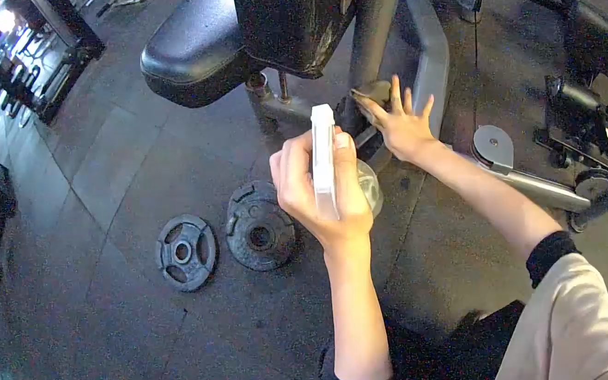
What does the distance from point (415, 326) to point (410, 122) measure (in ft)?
1.778

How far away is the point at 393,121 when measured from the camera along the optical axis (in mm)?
425

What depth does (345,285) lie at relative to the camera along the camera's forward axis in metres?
0.249

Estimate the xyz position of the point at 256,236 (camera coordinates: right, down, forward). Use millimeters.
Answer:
(-121, 115, 700)

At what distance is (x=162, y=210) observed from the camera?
2.885ft

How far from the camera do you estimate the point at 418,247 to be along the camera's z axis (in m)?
0.690

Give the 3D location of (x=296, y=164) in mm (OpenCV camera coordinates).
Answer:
(-6, -21, 230)

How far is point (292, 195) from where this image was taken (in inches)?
8.94

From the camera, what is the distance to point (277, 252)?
0.698 m

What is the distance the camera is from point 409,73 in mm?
801

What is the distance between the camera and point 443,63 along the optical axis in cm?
75.2

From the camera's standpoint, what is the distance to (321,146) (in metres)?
0.217

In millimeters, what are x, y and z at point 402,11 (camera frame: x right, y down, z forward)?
(347, -660, 858)

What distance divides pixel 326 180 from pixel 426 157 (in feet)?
0.750

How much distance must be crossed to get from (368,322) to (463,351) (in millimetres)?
584
